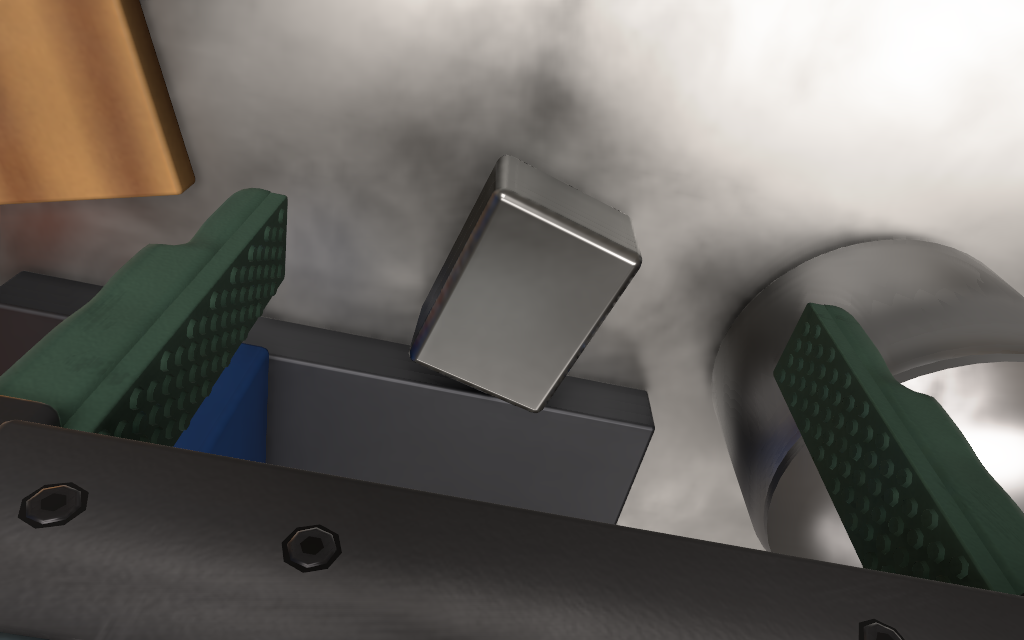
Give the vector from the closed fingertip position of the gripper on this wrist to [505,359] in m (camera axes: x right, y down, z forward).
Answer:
(-0.009, 0.021, 0.097)

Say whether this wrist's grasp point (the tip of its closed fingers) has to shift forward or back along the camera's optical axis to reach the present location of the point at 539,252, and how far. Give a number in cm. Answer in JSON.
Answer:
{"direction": "forward", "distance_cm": 7.5}

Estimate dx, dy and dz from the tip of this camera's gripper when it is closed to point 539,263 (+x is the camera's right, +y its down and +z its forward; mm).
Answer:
(2, -12, 77)

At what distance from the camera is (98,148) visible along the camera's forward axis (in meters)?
0.239

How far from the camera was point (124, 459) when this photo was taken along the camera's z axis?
6.2 centimetres

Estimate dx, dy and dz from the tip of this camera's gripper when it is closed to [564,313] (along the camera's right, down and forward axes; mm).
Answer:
(11, 4, 86)

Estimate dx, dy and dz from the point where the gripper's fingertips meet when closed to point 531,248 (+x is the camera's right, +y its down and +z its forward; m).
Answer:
(-0.001, -0.016, 0.074)

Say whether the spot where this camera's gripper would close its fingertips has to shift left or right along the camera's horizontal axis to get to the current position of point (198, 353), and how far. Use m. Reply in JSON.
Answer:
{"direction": "left", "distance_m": 0.055}

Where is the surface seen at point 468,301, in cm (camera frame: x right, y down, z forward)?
(-1.5, -0.6, 23.7)

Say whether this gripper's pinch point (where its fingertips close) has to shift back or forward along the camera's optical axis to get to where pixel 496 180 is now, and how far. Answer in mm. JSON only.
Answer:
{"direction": "forward", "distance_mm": 74}

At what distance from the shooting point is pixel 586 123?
0.243 metres

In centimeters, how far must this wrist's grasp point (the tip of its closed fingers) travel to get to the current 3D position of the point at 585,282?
8.2

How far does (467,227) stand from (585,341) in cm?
5.7

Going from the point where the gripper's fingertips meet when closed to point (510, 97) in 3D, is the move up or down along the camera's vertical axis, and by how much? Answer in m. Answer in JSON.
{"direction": "up", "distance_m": 0.069}

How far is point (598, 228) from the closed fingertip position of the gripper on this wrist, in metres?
0.083

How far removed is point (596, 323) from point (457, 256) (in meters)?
0.052

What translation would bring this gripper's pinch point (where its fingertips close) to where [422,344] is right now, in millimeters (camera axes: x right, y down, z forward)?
(-39, 15, 95)

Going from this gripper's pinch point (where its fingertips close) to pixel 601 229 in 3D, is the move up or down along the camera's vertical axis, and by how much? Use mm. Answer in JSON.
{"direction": "up", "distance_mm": 23}

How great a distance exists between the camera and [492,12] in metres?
0.226

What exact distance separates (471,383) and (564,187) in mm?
77
